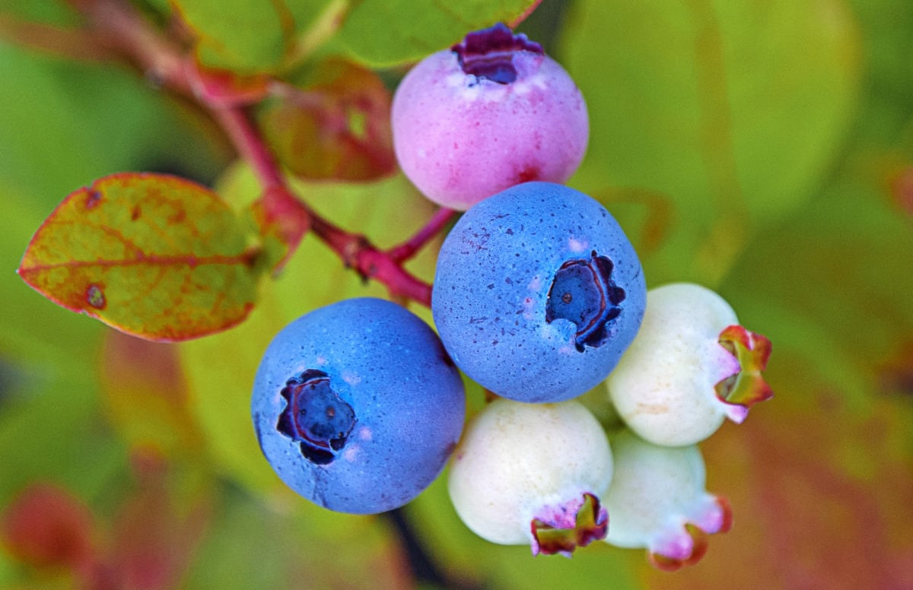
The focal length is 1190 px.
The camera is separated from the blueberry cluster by 65 mm.
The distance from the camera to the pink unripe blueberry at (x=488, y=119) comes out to 71 mm.
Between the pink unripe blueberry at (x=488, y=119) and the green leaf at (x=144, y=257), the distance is 24 mm.
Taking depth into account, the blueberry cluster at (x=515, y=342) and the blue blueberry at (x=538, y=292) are 3 mm apart.
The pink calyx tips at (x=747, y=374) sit 71 mm from the camera.
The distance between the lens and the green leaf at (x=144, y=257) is 77 mm.
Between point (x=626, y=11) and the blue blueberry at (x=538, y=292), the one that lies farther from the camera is point (x=626, y=11).
